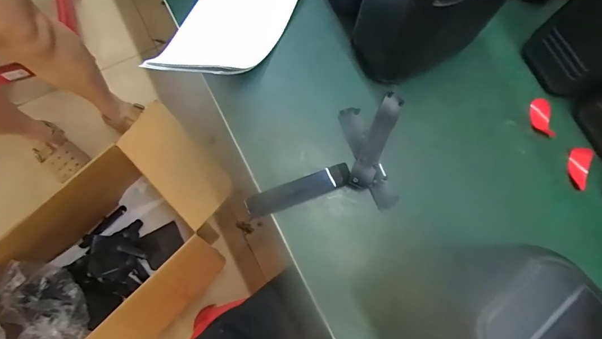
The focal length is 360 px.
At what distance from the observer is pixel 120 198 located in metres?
1.05

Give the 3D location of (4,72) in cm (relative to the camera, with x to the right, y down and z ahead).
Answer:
(-84.6, -27.7, 102.3)

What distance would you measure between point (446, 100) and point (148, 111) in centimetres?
67.0

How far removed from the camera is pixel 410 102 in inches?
14.03

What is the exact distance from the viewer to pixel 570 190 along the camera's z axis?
35.3cm

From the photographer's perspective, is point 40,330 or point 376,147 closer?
point 376,147

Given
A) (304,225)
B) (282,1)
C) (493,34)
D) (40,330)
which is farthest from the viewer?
(40,330)

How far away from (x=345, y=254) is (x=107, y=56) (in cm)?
127.8

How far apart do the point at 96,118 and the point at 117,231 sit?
54.7cm

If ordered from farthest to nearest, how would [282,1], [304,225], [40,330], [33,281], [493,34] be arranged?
[33,281], [40,330], [282,1], [493,34], [304,225]

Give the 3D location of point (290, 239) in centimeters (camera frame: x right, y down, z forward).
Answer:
(-1.0, 6.5, 33.7)

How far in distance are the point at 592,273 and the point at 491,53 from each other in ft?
0.76

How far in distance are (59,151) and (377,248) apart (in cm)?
104.5

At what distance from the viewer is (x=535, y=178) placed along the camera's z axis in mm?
356

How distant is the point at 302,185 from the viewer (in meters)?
0.34

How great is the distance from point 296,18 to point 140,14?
1014mm

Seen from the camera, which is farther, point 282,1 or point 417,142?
point 282,1

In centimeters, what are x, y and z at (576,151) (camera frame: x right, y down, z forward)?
(27.1, -1.7, 35.5)

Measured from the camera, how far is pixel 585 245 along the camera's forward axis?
34.4cm

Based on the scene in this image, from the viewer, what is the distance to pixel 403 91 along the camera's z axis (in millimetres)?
358

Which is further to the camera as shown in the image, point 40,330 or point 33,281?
point 33,281

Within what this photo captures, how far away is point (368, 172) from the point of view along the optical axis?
1.114ft

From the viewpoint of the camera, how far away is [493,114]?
1.196 ft
